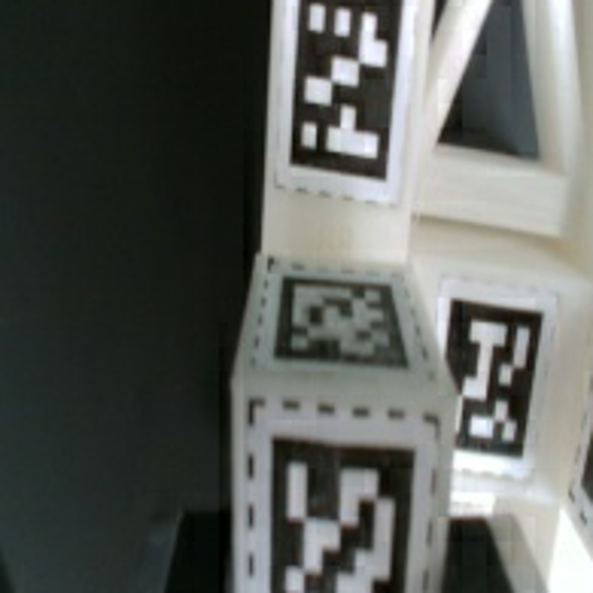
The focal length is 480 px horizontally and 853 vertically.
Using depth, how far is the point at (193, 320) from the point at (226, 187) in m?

0.037 m

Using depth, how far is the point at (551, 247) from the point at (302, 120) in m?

0.080 m

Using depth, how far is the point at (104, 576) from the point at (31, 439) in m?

0.049 m

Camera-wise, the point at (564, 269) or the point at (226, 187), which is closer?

the point at (564, 269)

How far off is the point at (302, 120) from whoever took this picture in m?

0.132 m

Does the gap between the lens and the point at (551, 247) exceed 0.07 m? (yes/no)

yes

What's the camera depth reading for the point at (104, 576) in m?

0.228 m

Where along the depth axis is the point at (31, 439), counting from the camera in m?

0.215 m

